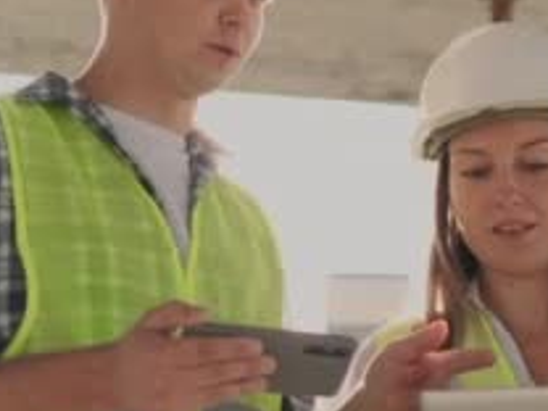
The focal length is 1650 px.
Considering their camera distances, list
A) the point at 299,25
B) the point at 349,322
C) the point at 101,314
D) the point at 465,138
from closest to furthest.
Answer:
the point at 101,314, the point at 465,138, the point at 299,25, the point at 349,322

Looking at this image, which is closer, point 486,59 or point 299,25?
point 486,59

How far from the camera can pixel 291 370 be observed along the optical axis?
195 centimetres

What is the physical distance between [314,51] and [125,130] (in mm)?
4258

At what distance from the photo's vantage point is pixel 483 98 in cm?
273

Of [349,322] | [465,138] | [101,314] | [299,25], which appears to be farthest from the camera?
[349,322]

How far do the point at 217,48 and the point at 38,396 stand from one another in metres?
0.64

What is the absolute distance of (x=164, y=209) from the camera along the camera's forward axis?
7.37 ft

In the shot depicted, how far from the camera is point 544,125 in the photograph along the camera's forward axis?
8.89 ft

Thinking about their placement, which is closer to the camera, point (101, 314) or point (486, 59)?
point (101, 314)

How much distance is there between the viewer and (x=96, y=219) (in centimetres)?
213

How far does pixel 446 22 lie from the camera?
621cm

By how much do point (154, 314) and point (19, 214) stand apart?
33cm

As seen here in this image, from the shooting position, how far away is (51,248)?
2.09 m

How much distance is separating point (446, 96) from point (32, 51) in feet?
13.0

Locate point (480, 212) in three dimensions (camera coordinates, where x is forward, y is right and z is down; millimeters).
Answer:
(2663, 333, 11)

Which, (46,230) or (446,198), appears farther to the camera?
(446,198)

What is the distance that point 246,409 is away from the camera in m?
2.23

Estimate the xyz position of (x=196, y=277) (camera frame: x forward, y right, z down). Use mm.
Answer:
(2203, -104, 96)

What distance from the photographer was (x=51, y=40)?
638cm

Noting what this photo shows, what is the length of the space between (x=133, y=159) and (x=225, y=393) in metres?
0.50

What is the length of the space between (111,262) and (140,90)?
13.6 inches

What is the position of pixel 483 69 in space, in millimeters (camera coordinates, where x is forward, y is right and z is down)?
(2765, 350, -227)
